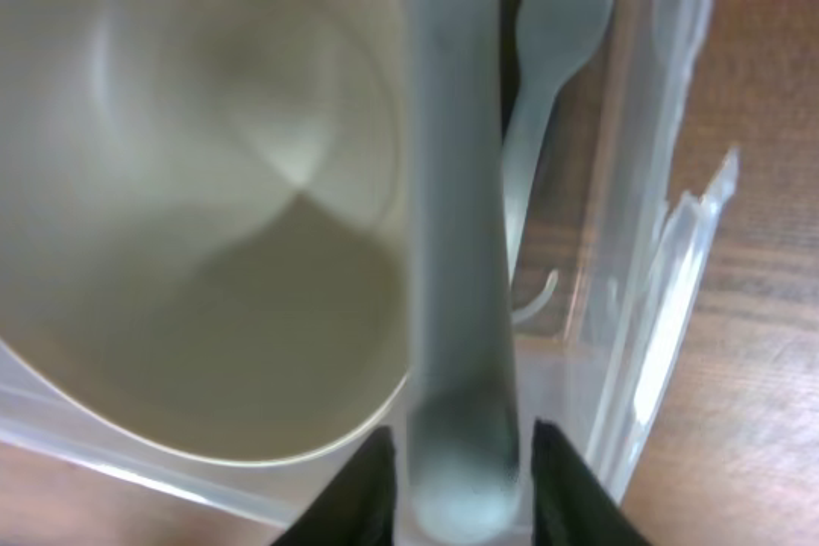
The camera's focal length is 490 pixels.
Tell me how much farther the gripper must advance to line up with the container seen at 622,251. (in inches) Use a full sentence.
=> Counting only the direction the gripper points, the container seen at 622,251 is ahead of the jaw tips by 4 inches.
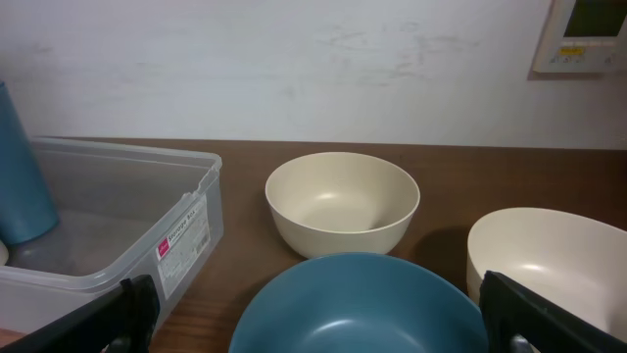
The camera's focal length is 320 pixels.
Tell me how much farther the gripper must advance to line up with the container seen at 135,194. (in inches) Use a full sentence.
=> Counting only the direction the gripper points, the container seen at 135,194 is ahead of the jaw tips by 10 inches.
